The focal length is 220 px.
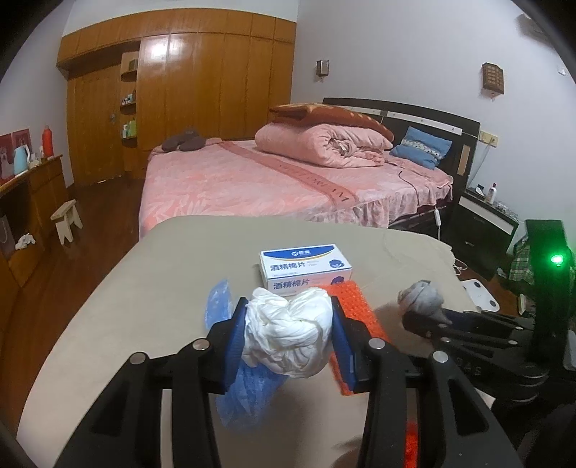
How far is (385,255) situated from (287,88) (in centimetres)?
349.0

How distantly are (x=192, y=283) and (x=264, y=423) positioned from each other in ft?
0.603

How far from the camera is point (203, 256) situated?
0.300m

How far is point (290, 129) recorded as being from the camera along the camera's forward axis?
106.5 cm

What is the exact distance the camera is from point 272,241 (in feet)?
1.115

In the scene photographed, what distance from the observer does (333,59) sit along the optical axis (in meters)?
2.011

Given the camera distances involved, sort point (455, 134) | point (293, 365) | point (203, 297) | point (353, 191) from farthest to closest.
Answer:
point (455, 134) > point (353, 191) > point (203, 297) > point (293, 365)

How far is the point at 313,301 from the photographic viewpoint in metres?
0.107

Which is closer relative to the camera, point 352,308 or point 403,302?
point 403,302

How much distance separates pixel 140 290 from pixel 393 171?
135.8 cm

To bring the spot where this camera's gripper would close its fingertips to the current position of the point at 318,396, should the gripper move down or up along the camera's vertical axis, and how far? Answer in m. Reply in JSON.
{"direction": "down", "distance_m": 0.092}

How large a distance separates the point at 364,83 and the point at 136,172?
10.214 ft

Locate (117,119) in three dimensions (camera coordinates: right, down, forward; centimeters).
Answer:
(-236.8, -174.6, 199.3)

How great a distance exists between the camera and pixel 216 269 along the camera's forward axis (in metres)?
0.280

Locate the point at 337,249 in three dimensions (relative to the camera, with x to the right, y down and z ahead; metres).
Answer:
(0.064, 0.006, 0.284)

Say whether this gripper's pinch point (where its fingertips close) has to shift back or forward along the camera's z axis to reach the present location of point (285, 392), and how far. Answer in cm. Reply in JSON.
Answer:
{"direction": "forward", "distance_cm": 2.5}

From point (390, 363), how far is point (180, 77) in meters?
3.234

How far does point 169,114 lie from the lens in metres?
2.173

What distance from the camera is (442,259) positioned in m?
0.343

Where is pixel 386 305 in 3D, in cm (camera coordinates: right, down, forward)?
(12.1, 7.4, 24.5)

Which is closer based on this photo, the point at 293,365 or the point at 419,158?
the point at 293,365

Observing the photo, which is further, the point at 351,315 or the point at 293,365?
the point at 351,315

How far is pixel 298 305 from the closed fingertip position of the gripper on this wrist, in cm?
2.5

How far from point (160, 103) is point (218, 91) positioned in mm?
809

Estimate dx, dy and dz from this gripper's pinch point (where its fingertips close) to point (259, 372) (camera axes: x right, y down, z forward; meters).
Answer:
(-0.020, 0.056, 0.007)

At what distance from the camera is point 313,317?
9.9cm

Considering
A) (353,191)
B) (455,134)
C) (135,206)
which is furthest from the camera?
(135,206)
